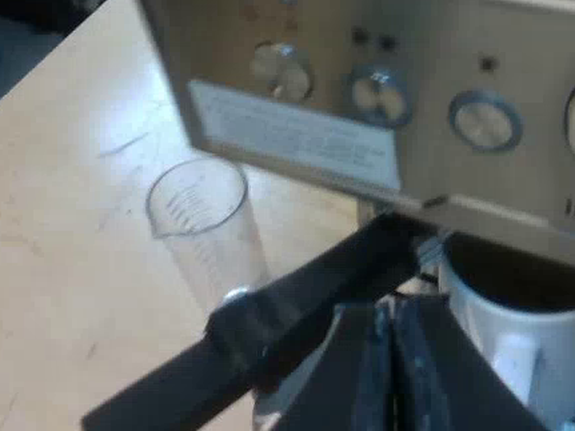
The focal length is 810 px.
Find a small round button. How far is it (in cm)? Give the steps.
Pixel: (483, 119)
Edge pixels: (450, 120), (518, 120)
Size in the image = 518 - 450 = 68 px
Actual size ~ 1.8 cm
Depth = focal length * actual size / size in the image = 810 * 1.8 / 68 = 21.4 cm
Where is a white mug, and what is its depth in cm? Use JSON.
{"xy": [539, 318], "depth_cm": 30.9}
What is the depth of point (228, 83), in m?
0.241
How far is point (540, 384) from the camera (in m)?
0.339
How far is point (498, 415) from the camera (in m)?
0.079
